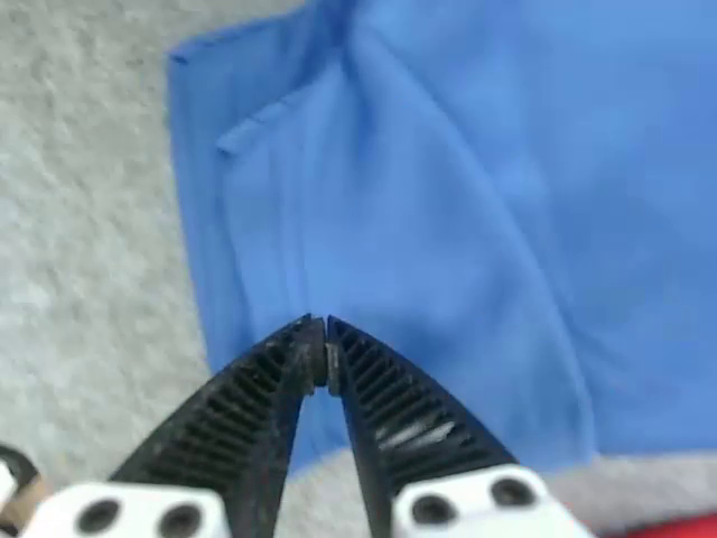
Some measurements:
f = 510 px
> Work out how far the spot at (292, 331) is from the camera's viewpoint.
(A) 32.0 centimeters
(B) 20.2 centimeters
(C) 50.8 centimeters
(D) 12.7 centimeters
(D)
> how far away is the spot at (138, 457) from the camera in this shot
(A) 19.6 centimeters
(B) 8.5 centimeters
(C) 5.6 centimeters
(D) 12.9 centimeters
(B)
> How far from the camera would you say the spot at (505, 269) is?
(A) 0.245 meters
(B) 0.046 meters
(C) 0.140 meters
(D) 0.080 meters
(C)
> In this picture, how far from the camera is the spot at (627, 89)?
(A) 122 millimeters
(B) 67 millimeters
(A)
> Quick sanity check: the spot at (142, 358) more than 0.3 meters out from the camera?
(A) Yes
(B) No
(B)
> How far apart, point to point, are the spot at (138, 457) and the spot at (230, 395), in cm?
2.1 centimeters
